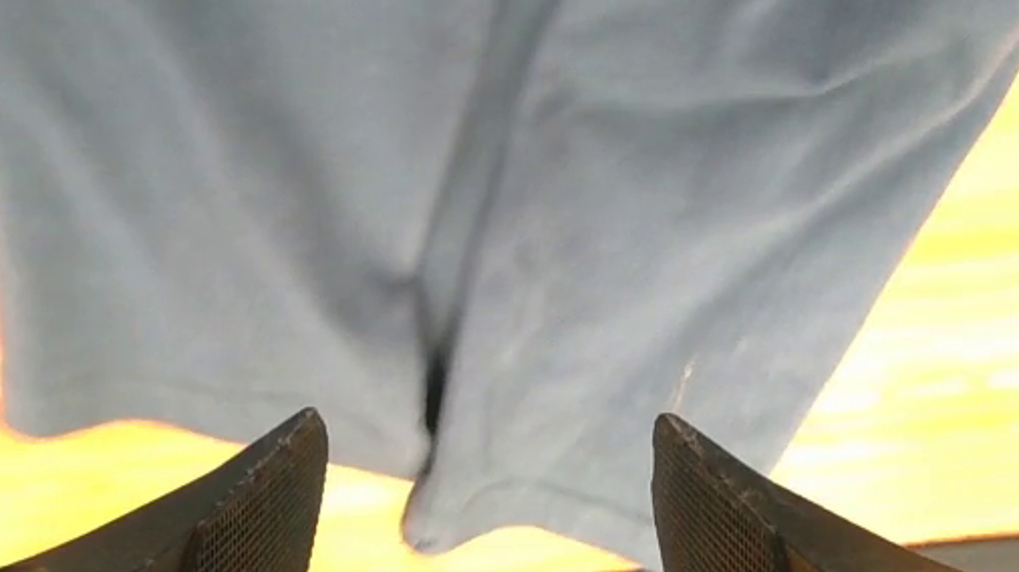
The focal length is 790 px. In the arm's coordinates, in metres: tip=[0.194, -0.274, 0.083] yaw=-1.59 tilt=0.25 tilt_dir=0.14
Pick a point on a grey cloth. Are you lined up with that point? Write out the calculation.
Grey cloth: pixel (500, 150)
Spot straight below the gripper: (501, 238)
Error right in the picture ≈ 0.000 m
Error up in the picture ≈ 0.026 m
Picture right, in the arm's axes = (cos(yaw), sin(yaw)) = (cos(-1.59), sin(-1.59)) = (-0.019, -1.000)
Picture up, in the arm's axes = (-sin(yaw), cos(yaw)) = (1.000, -0.019)
Move = error right * picture right + error up * picture up = 0.000 * (-0.019, -1.000) + 0.026 * (1.000, -0.019) = (0.026, 0.000) m
Goal = tip + move = (0.194, -0.274) + (0.026, 0.000) = (0.220, -0.274) m
Length of the move = sqrt(0.026^2 + 0.000^2) = 0.026 m
Lined up (within 0.02 m)? 0.026 >= 0.02, so no
